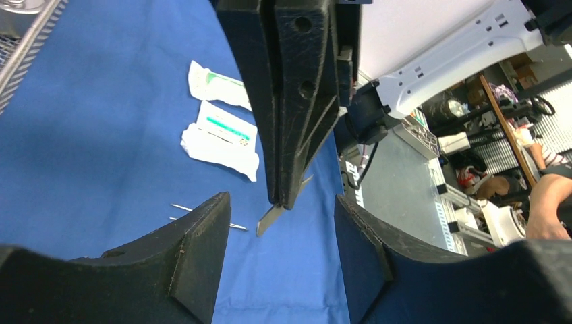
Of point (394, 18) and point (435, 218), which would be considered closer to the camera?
point (394, 18)

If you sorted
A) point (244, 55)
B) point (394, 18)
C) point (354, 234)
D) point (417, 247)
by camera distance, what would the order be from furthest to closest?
point (394, 18)
point (244, 55)
point (354, 234)
point (417, 247)

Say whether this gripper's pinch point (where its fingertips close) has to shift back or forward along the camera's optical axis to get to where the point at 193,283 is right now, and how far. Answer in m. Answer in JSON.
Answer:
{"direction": "back", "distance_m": 0.060}

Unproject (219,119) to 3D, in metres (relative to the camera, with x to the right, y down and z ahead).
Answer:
(-0.092, -0.063, 0.408)

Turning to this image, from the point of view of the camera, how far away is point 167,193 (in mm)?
324

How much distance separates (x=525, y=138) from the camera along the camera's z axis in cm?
226.3

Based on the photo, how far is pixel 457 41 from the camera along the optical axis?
38.6cm

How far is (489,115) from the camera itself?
105.77 inches

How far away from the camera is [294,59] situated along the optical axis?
0.14m

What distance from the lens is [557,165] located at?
8.182 feet

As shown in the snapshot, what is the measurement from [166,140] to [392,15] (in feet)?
2.00

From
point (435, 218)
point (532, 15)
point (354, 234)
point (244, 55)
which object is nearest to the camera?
point (354, 234)

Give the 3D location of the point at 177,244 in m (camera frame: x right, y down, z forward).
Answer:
(-0.031, 0.023, 0.082)

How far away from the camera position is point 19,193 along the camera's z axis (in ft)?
0.79

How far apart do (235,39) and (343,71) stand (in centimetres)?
6.8

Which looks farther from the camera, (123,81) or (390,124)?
(390,124)

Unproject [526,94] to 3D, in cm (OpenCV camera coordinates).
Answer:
(226.9, -65.7, 271.5)

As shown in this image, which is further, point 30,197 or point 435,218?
point 435,218

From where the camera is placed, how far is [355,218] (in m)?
0.11

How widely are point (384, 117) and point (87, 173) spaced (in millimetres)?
402

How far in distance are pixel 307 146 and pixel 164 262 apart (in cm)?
13.9

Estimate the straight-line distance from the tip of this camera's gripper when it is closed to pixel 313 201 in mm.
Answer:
329

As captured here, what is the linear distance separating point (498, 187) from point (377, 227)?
3079mm

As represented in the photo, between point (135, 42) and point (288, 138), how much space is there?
32.0 cm

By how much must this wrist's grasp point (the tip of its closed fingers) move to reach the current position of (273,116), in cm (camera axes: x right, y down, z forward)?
(-0.4, -4.4, 1.1)

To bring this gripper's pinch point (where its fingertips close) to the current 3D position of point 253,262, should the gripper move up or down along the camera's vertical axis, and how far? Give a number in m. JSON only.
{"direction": "down", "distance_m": 0.103}

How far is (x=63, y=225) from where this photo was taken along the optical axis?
25.1 centimetres
